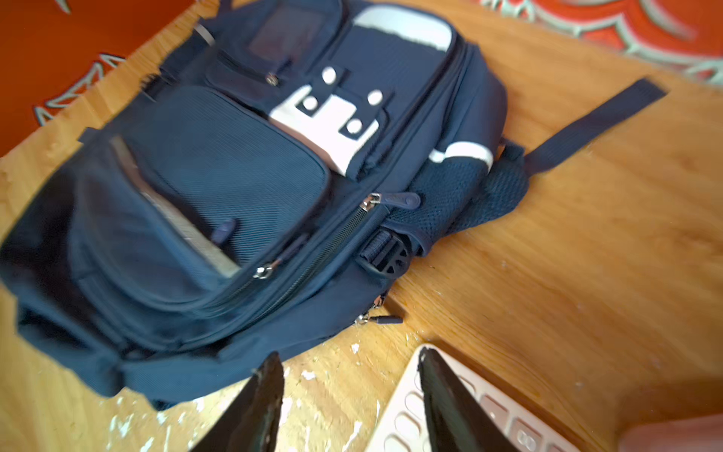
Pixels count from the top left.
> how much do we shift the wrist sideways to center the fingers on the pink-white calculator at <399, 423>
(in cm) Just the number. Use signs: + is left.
-3.4
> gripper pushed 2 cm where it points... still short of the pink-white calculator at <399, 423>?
yep
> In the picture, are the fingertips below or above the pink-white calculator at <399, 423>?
above
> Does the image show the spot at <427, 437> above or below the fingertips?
below
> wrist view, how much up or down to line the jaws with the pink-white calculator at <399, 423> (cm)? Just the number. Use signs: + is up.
-11.0
